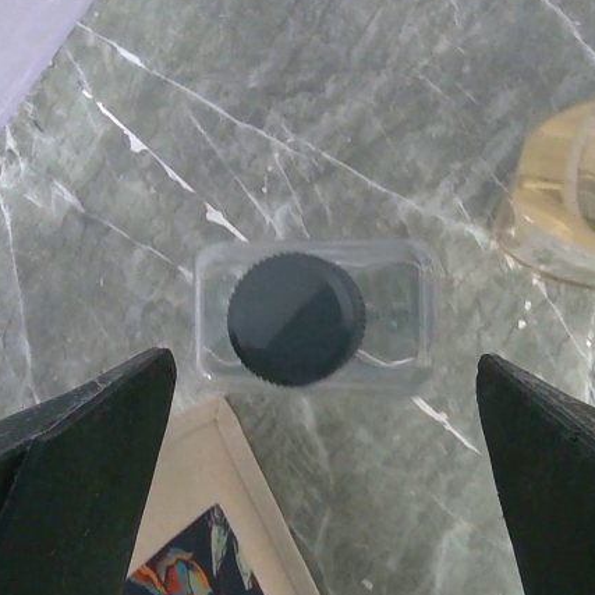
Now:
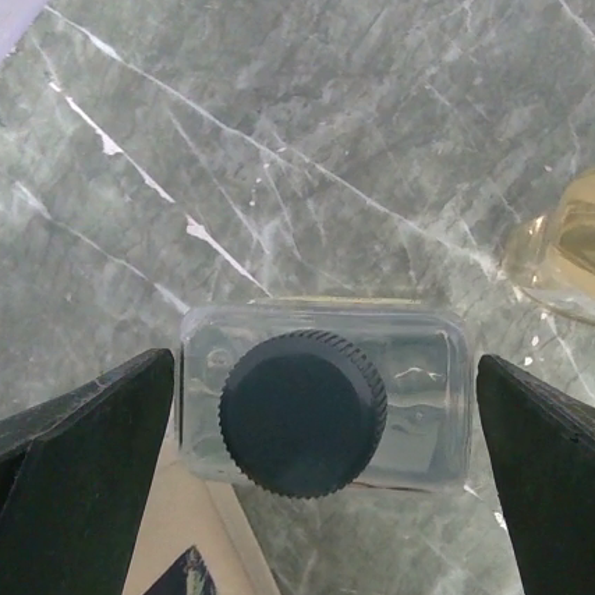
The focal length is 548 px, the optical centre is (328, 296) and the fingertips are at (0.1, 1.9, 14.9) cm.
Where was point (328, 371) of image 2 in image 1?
[309, 280]
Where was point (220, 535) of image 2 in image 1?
[242, 496]
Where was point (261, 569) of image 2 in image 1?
[279, 525]
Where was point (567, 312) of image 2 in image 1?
[556, 274]
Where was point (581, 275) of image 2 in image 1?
[546, 218]
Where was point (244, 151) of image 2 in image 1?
[256, 143]
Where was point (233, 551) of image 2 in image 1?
[253, 510]
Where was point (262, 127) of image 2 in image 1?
[272, 121]
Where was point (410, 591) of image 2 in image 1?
[419, 544]
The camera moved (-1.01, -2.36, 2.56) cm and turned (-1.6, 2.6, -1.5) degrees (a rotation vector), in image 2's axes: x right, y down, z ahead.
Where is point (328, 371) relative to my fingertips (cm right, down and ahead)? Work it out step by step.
In image 1: (309, 280)
Lens distortion: small
With the camera's turn undone = (309, 280) rotated by (1.6, -2.6, 1.5) degrees = (285, 264)
Parallax in y = 264 − 371 = -107 px
Pixels from centre = 264 − 296 = -32 px
Depth = (focal length × move down − pixels from centre × move ahead) / parallax = (548 × (-2.36) − (-32) × 2.56) / (-107) = (-1293.28 − (-81.92)) / (-107) = -1211.36 / (-107) = 11.3 cm
Right of the camera = (x − centre x) × depth / focal length = (328 − 328) × 11.3 / 548 = 0.0 cm
Down from the camera = (y − centre y) × depth / focal length = (371 − 296) × 11.3 / 548 = 1.5 cm
Offset = (right, down, depth) − fingertips = (0.0, 1.5, 11.3) − (0.1, 1.9, 14.9) = (-0.1, -0.4, -3.6) cm
Is that point where the fingertips would close? no
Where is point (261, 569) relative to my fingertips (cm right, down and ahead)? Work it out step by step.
In image 1: (279, 525)
Lens distortion: small
With the camera's turn undone = (279, 525) rotated by (1.6, -2.6, 1.5) degrees = (249, 507)
Parallax in y = 507 − 569 = -62 px
Pixels from centre = 507 − 296 = 211 px
Depth = (focal length × move down − pixels from centre × move ahead) / parallax = (548 × (-2.36) − 211 × 2.56) / (-62) = (-1293.28 − 540.16) / (-62) = -1833.44 / (-62) = 29.6 cm
Right of the camera = (x − centre x) × depth / focal length = (261 − 328) × 29.6 / 548 = -3.6 cm
Down from the camera = (y − centre y) × depth / focal length = (569 − 296) × 29.6 / 548 = 14.7 cm
Offset = (right, down, depth) − fingertips = (-3.6, 14.7, 29.6) − (0.1, 1.9, 14.9) = (-3.7, 12.8, 14.7) cm
Is that point where the fingertips would close? no
